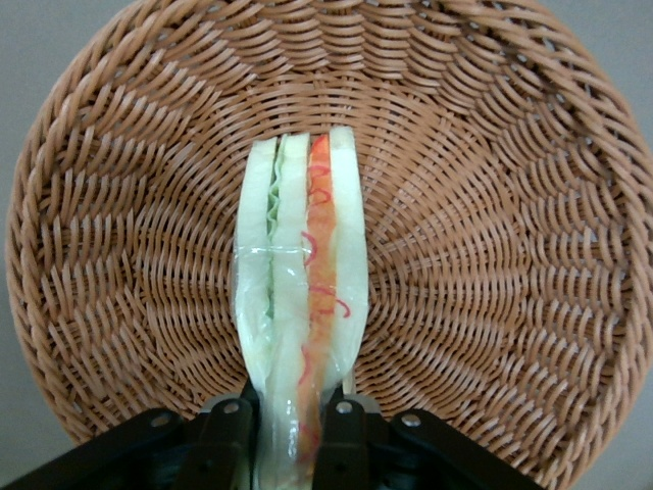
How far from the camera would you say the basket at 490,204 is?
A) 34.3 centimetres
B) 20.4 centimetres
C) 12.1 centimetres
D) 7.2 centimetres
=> B
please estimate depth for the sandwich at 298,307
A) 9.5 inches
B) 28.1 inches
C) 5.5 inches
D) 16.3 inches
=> C
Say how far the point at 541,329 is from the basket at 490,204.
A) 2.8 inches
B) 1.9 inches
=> A
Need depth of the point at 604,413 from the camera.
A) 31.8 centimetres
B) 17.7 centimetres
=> B
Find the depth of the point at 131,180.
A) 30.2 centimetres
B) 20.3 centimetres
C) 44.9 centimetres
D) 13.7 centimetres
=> B
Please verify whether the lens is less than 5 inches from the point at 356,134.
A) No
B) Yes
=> A
